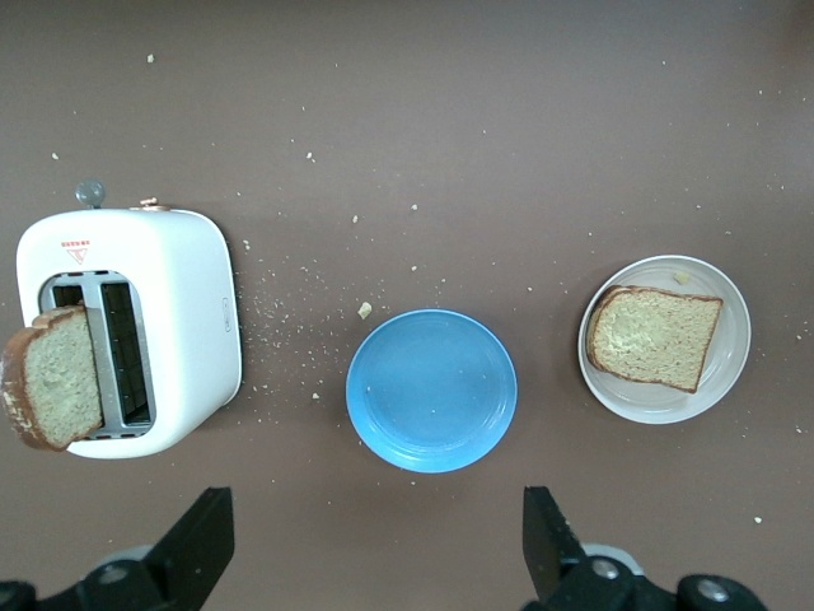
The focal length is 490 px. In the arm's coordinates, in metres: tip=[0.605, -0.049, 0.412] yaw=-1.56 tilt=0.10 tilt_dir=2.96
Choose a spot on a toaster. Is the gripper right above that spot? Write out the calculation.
Toaster: at (148, 267)
Spot straight below the gripper: (409, 296)
Error right in the picture: about -0.215 m
Error up in the picture: about 0.054 m
Picture right, in the arm's axes = (cos(yaw), sin(yaw)) = (cos(-1.56), sin(-1.56)) = (0.011, -1.000)
Picture up, in the arm's axes = (-sin(yaw), cos(yaw)) = (1.000, 0.011)
Move = error right * picture right + error up * picture up = -0.215 * (0.011, -1.000) + 0.054 * (1.000, 0.011) = (0.052, 0.216) m
Goal = tip + move = (0.605, -0.049) + (0.052, 0.216) = (0.657, 0.167) m
Distance to move = sqrt(0.052^2 + 0.216^2) = 0.222 m
Lined up (within 0.02 m)? 0.222 >= 0.02, so no
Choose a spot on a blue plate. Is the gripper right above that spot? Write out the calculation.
Blue plate: at (430, 393)
Spot straight below the gripper: (409, 296)
Error right in the picture: about 0.023 m
Error up in the picture: about -0.115 m
Picture right, in the arm's axes = (cos(yaw), sin(yaw)) = (cos(-1.56), sin(-1.56)) = (0.011, -1.000)
Picture up, in the arm's axes = (-sin(yaw), cos(yaw)) = (1.000, 0.011)
Move = error right * picture right + error up * picture up = 0.023 * (0.011, -1.000) + (-0.115) * (1.000, 0.011) = (-0.115, -0.024) m
Goal = tip + move = (0.605, -0.049) + (-0.115, -0.024) = (0.490, -0.073) m
Distance to move = sqrt((-0.115)^2 + (-0.024)^2) = 0.117 m
Lined up (within 0.02 m)? 0.117 >= 0.02, so no
